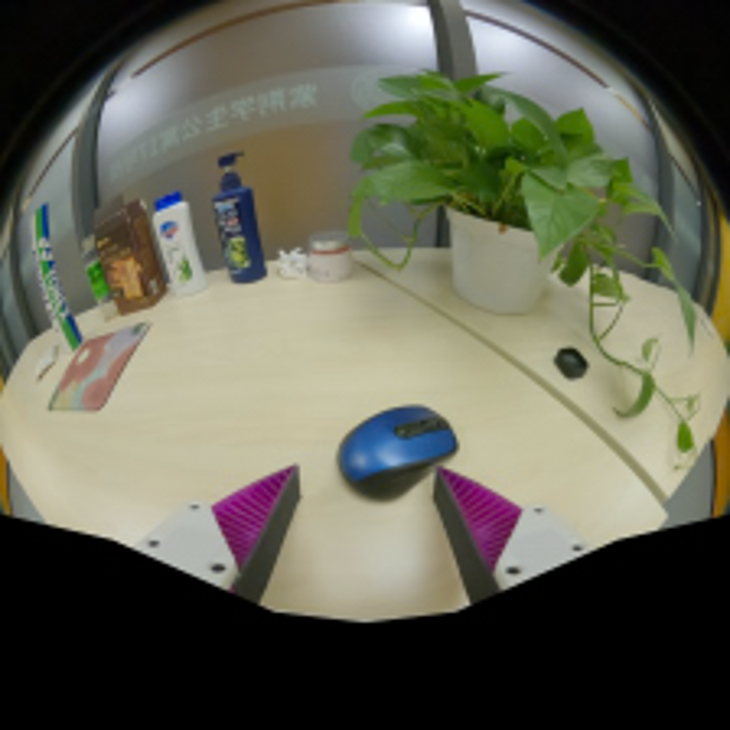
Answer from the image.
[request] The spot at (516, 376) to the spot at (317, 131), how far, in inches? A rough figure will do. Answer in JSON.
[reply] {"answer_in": 23}
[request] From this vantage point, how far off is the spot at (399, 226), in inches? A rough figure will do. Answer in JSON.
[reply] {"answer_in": 24}
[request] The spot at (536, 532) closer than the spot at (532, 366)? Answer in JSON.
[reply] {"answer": true}
